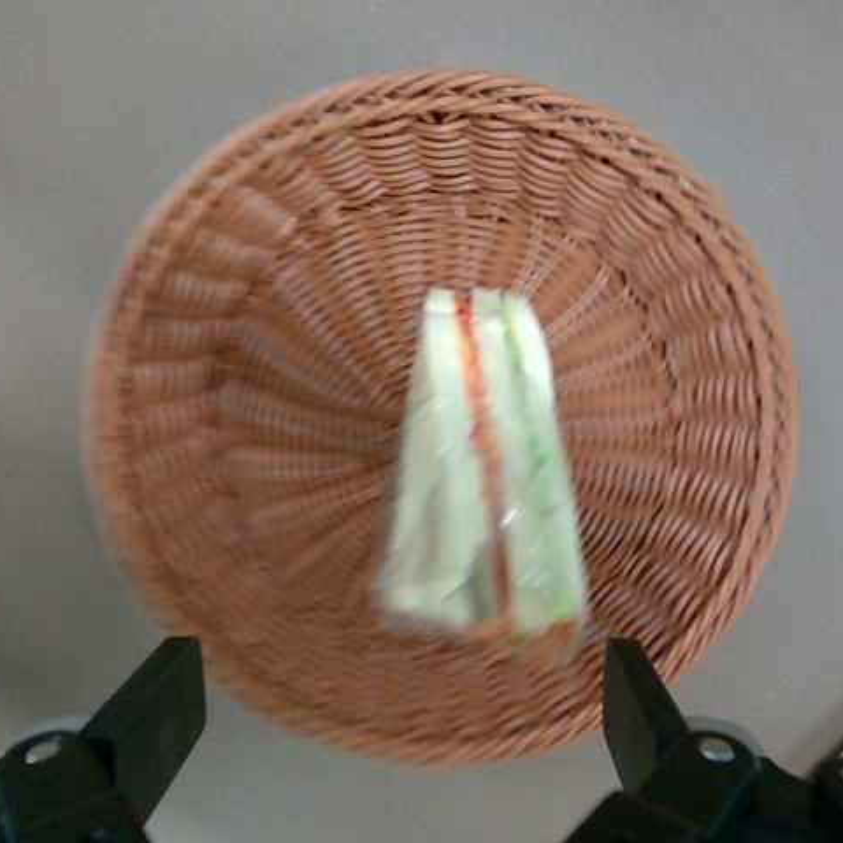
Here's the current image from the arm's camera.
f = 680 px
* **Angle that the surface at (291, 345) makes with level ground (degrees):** 2
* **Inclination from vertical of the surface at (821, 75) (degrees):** 90
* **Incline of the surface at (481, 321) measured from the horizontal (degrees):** 55
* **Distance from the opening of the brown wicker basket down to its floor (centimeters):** 4
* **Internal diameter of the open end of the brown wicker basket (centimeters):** 28
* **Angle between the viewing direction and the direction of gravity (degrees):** 12
